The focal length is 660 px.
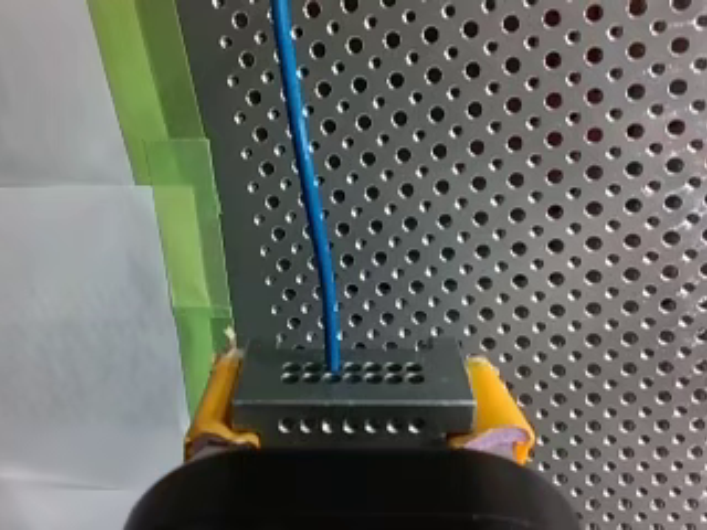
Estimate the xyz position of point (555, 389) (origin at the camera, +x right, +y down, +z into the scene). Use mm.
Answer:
(125, 77, 413)

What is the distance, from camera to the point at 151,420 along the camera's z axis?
18.71 inches

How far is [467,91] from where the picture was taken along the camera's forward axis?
0.357 metres

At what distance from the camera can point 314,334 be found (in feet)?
1.390

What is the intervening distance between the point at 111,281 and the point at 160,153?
9.8 centimetres

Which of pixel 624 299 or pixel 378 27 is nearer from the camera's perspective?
pixel 378 27

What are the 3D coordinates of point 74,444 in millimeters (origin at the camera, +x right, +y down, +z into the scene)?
(-214, 138, 504)

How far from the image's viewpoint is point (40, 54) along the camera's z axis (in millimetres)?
386

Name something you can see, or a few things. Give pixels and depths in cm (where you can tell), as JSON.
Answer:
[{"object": "silver perforated metal table", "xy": [591, 274], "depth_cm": 38.7}, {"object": "green tape", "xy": [166, 166], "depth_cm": 39.8}, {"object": "dark grey rectangular connector block", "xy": [352, 387]}]

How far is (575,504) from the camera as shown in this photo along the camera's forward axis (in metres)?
0.441

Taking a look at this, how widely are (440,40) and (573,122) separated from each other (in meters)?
0.082

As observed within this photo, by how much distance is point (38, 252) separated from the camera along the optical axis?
0.440 metres

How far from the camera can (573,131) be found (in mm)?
357

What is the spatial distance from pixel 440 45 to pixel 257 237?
15.3 cm

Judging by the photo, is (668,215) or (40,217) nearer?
(668,215)

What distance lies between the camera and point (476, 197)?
377mm

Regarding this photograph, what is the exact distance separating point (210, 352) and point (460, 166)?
20.3cm
